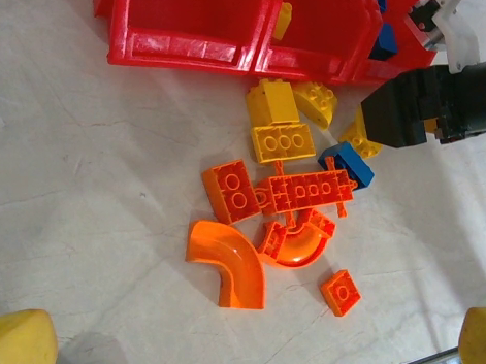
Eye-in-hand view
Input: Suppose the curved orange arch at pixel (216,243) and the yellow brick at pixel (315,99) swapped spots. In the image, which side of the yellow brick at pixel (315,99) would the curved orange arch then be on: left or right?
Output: Right
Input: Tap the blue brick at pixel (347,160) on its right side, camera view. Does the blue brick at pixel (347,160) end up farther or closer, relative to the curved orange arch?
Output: Closer
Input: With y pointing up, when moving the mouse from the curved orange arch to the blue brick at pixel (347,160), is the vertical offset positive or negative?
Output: Positive
